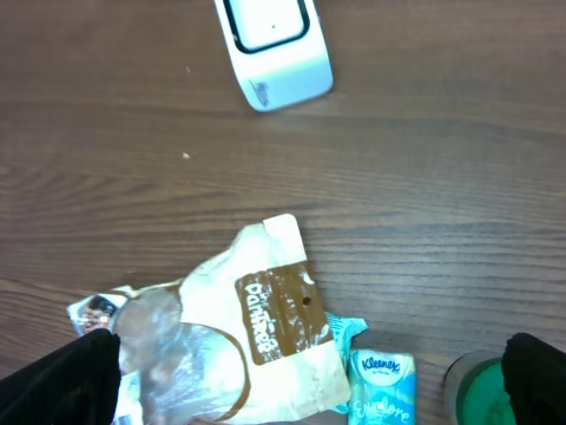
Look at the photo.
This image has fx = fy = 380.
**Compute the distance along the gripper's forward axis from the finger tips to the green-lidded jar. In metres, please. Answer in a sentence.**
The axial distance from the jaws to the green-lidded jar is 0.089 meters.

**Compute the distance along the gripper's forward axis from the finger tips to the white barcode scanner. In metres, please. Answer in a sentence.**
The axial distance from the jaws to the white barcode scanner is 0.317 meters.

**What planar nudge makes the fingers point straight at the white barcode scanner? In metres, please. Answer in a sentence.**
Lining up the fingers on the white barcode scanner means moving them 0.048 meters left and 0.079 meters up.

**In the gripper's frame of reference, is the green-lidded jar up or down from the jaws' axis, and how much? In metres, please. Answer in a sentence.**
Aligning the fingers with the green-lidded jar, as seen in the wrist camera, takes a vertical move of 0.127 meters down.

